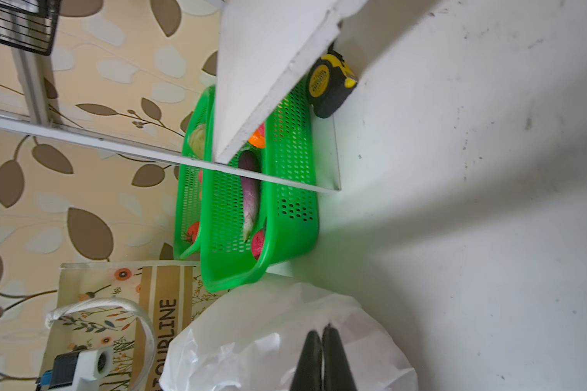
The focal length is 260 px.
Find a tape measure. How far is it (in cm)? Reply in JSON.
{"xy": [332, 81], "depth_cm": 33.9}
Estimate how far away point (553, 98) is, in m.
0.183
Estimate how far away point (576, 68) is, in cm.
17.6
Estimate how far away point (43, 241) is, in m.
0.636
